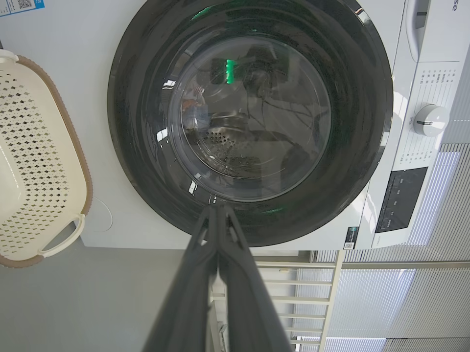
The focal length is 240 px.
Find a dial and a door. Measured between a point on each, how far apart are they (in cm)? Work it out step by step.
Dial: pixel (431, 120), depth ≈ 36.8 cm
Door: pixel (366, 121), depth ≈ 37.4 cm
Difference in the image plane ≈ 10.4 cm
Depth difference = 37.4 − 36.8 = 0.6 cm
Distance = √(difference in the image plane² + depth difference²) = √(10.4² + 0.6²) = 10.4 cm
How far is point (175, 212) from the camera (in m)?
0.475
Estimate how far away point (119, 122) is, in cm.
41.0
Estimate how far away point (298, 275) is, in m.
1.634
